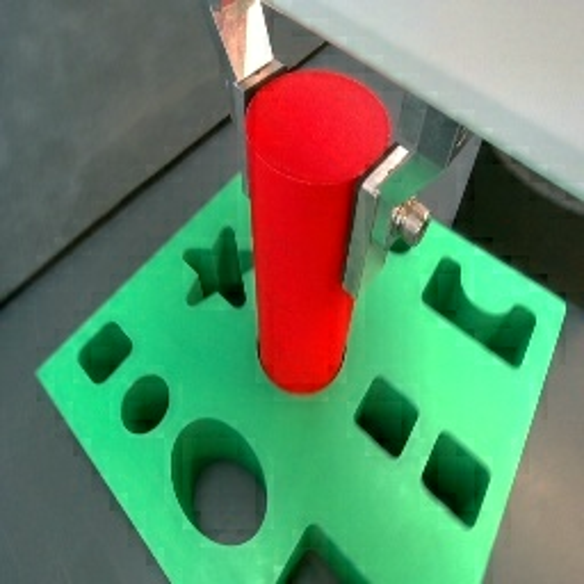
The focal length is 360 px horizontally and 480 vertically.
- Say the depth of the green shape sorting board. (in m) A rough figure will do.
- ~0.17 metres.
